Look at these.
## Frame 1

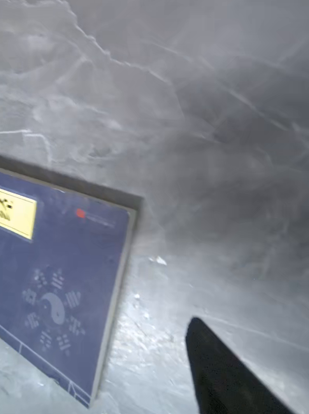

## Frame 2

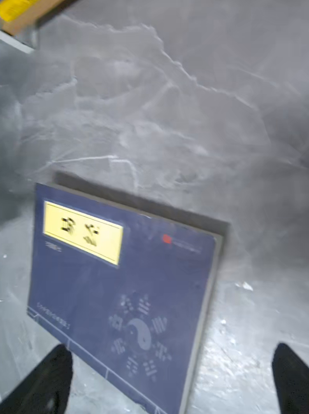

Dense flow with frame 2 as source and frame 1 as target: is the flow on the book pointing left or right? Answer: left
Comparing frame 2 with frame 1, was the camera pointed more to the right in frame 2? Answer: no
